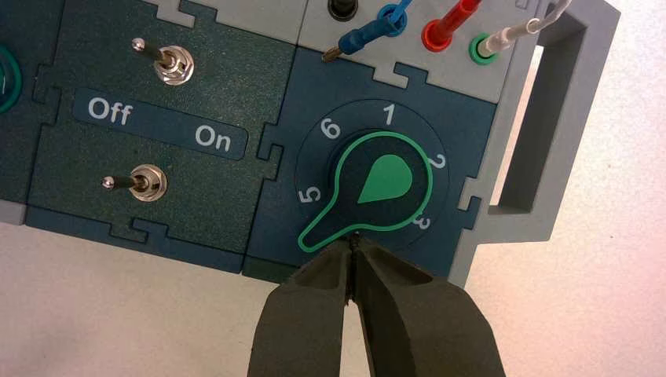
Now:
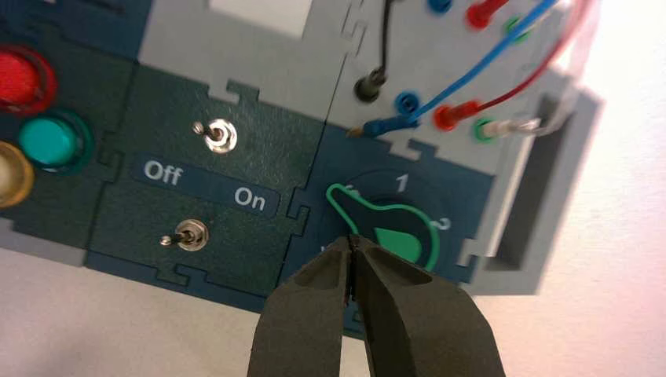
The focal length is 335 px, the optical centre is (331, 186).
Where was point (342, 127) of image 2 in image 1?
[317, 49]
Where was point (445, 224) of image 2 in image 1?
[441, 161]
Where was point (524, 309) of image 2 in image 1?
[534, 272]
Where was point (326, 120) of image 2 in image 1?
[297, 42]
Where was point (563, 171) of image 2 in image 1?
[576, 96]
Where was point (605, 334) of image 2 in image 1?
[624, 296]
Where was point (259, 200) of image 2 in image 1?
[224, 140]
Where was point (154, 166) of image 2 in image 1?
[98, 103]
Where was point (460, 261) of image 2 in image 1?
[460, 205]
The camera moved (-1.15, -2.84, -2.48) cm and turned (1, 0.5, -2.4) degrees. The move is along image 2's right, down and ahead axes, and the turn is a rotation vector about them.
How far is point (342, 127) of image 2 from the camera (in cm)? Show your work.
In image 1: (317, 49)
Lens distortion: small
Without the rotation = (317, 49) rotated by (-1, -0.5, 2.4) degrees = (320, 55)
Parallax in y = 55 − 127 = -72 px
Pixels from centre = 55 − 186 = -131 px
Depth = (focal length × move down − pixels from centre × move ahead) ÷ parallax = (335 × (-2.84) − (-131) × (-2.48)) ÷ (-72) = (-951.4 − 324.88) ÷ (-72) = -1276.28 ÷ (-72) = 17.7 cm
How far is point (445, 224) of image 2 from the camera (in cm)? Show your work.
In image 1: (441, 161)
Lens distortion: small
Without the rotation = (441, 161) rotated by (-1, -0.5, 2.4) degrees = (438, 171)
Parallax in y = 171 − 224 = -53 px
Pixels from centre = 171 − 186 = -15 px
Depth = (focal length × move down − pixels from centre × move ahead) ÷ parallax = (335 × (-2.84) − (-15) × (-2.48)) ÷ (-53) = (-951.4 − 37.2) ÷ (-53) = -988.6 ÷ (-53) = 18.7 cm
